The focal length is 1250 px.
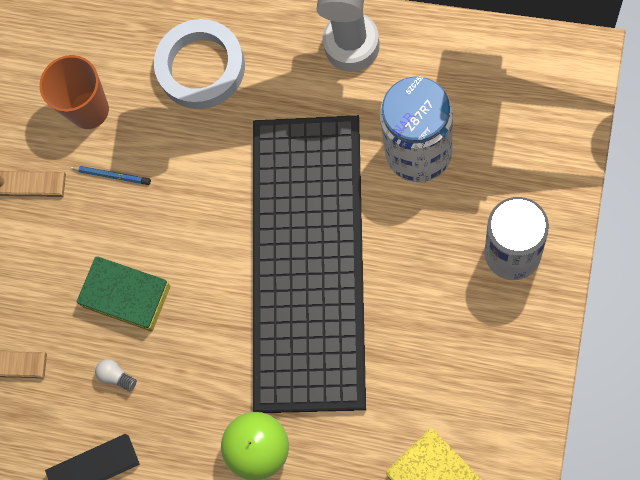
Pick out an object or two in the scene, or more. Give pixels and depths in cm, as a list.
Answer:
- cup (74, 90): 156.3 cm
- jar (417, 129): 136.9 cm

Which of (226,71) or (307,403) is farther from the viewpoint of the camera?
(226,71)

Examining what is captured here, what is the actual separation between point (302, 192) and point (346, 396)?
0.824ft

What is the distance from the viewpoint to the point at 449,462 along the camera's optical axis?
54.40 inches

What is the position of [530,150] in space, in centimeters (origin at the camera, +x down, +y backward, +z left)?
(-10.7, -150.4, -25.3)

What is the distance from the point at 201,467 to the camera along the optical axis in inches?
56.74

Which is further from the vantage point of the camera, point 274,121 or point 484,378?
point 274,121

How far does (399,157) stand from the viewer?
1431 millimetres

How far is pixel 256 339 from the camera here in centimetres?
146.1

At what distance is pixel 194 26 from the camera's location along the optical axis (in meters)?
1.565

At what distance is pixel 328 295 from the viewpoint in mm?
1463

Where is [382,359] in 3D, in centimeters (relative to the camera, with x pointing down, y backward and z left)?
(13.9, -145.4, -7.2)

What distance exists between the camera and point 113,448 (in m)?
1.438

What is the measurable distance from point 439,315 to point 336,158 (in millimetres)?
227

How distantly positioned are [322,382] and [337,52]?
0.402m

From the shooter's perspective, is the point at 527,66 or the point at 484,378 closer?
the point at 484,378

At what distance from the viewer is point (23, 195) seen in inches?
60.90

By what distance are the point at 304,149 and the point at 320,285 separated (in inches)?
6.73
